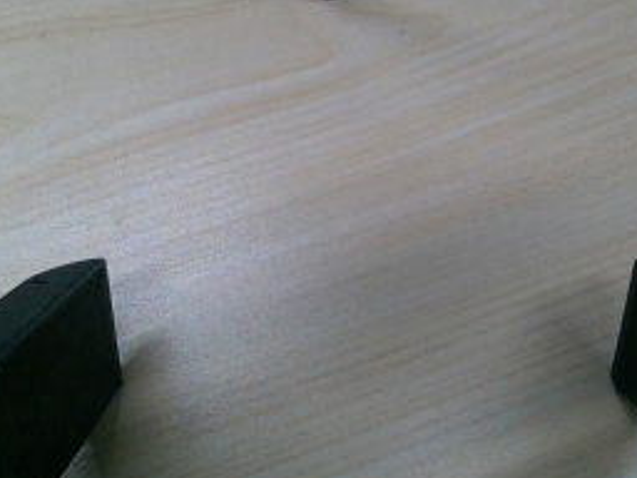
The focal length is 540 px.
Input: Under 20 cm from the camera, the spot at pixel (175, 382)? (yes/no)
Output: Yes.
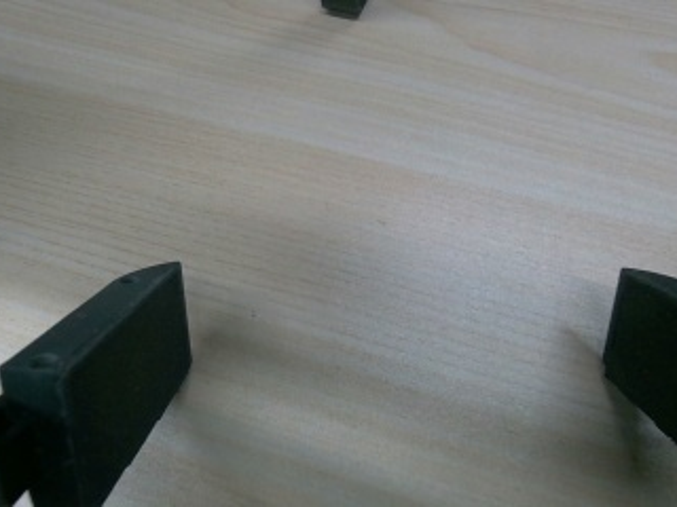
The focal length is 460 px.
Input: Under 43 cm from the camera, the spot at pixel (271, 100)? (yes/no)
Output: Yes.
